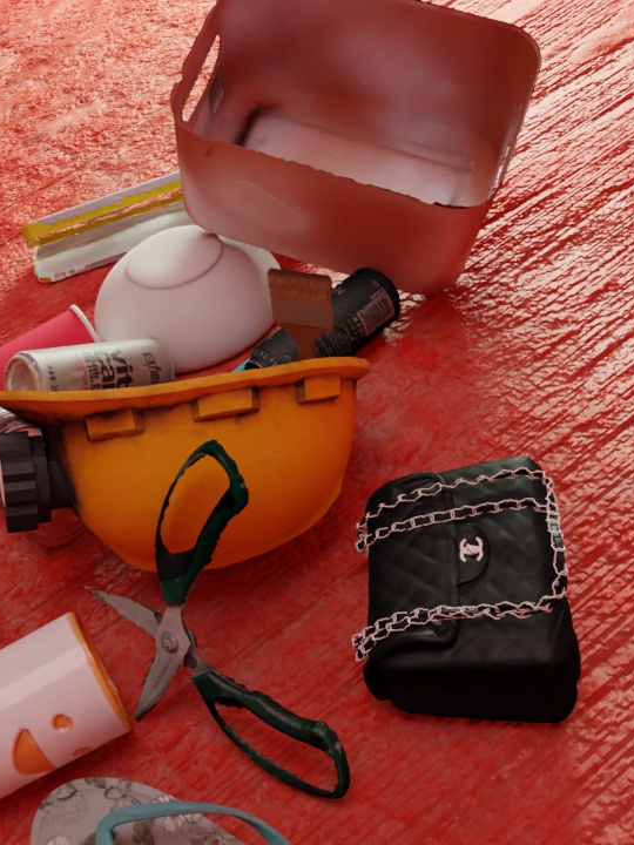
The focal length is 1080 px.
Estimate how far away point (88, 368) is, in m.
0.834
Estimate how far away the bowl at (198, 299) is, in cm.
95.9
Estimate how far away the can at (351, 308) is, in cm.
86.5
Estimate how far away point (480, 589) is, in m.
0.580
